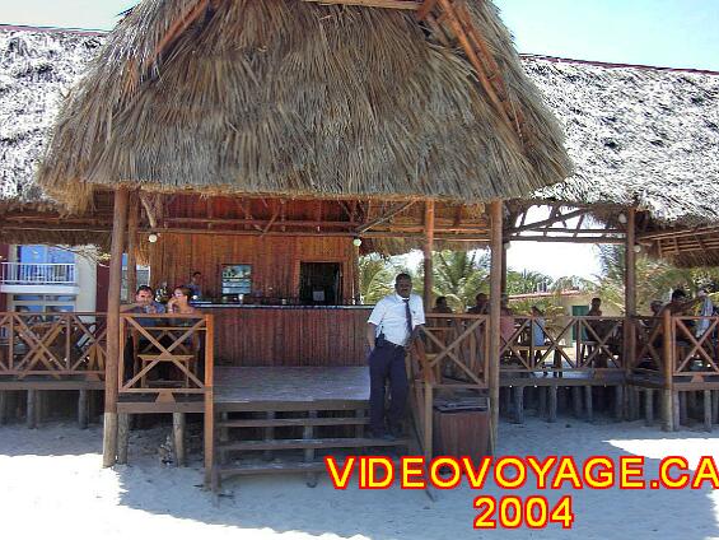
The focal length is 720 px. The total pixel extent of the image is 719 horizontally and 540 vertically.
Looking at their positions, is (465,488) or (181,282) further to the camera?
(181,282)

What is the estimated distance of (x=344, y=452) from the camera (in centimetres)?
778

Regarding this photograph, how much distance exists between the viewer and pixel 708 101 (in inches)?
501

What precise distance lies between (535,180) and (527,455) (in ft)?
10.1

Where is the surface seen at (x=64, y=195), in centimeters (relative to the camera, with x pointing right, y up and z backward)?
(-306, 77, -745)

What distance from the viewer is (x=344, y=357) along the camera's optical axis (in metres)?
11.6

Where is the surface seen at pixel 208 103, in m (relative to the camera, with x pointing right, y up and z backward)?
(-1.48, 1.62, -7.04)

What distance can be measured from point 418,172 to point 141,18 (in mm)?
3011

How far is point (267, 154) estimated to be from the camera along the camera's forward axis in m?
6.97

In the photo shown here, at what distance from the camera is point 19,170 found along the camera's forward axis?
371 inches

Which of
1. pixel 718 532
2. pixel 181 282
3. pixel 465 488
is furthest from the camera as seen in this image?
pixel 181 282

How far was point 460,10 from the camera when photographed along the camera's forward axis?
7.12m

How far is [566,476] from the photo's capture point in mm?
7439

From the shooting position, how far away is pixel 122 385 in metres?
7.18

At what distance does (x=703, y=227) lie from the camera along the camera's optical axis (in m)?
10.6

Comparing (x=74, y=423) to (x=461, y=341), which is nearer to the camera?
(x=461, y=341)

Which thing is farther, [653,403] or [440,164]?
[653,403]

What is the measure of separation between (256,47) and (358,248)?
571cm

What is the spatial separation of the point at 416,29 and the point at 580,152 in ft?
13.7

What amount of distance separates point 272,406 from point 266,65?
346 centimetres

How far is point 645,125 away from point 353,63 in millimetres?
6428

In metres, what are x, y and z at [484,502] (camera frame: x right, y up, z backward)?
(1.10, -2.05, -6.43)

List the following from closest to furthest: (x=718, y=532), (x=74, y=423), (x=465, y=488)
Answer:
(x=718, y=532)
(x=465, y=488)
(x=74, y=423)
